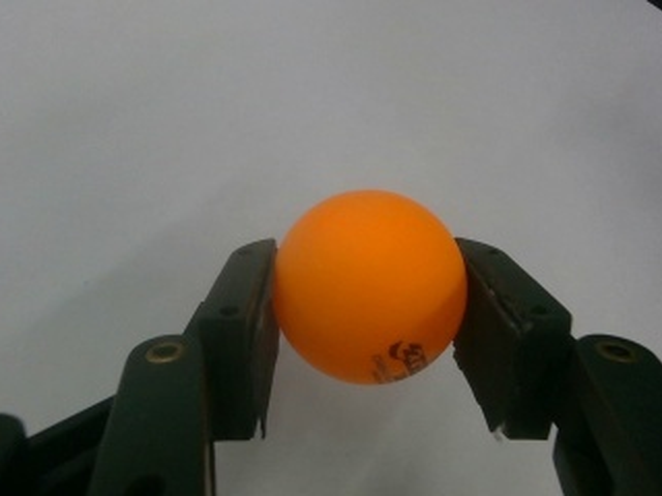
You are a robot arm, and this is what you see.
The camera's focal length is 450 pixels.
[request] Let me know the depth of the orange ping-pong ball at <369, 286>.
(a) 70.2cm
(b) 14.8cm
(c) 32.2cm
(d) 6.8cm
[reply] (d) 6.8cm
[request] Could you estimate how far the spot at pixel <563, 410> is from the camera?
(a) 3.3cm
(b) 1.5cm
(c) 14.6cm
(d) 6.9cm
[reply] (d) 6.9cm
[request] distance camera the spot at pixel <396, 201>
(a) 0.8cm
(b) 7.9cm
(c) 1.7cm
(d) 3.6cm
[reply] (b) 7.9cm
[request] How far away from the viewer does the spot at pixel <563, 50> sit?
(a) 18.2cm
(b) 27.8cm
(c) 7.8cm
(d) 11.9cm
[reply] (b) 27.8cm
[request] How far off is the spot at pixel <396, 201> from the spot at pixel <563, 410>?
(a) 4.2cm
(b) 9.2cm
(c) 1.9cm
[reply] (a) 4.2cm
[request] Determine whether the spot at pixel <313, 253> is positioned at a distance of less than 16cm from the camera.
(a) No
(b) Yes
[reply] (b) Yes
